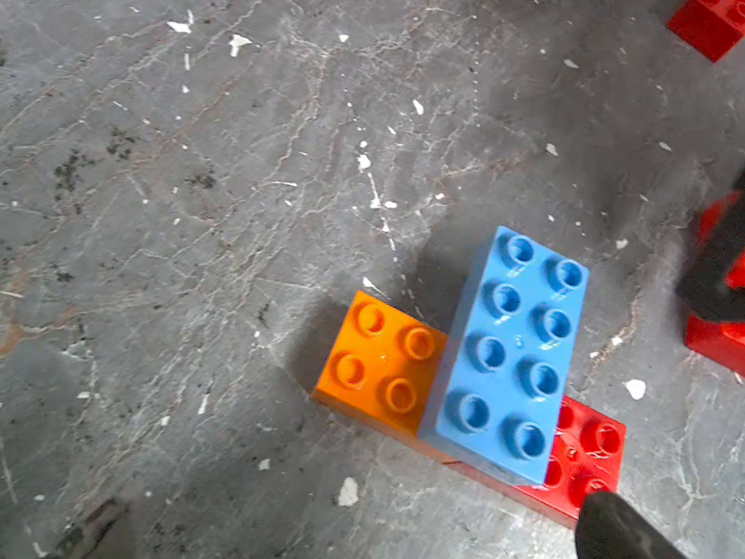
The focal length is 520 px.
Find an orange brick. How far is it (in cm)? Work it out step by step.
Pixel: (376, 377)
Edge pixels: (379, 429), (429, 327)
Span in the image = sqrt((429 - 379)**2 + (429 - 327)**2) = 114 px
True span ~ 3.3 cm
Distance = focal length * true span / span in the image = 520 * 3.3 / 114 = 15.1 cm
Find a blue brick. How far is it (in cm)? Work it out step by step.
Pixel: (494, 403)
Edge pixels: (477, 468), (546, 248)
Span in the image = sqrt((546 - 477)**2 + (468 - 248)**2) = 231 px
True span ~ 6.6 cm
Distance = focal length * true span / span in the image = 520 * 6.6 / 231 = 14.9 cm
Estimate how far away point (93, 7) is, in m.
0.215
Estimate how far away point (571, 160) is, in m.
0.230
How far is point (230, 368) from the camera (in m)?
0.170
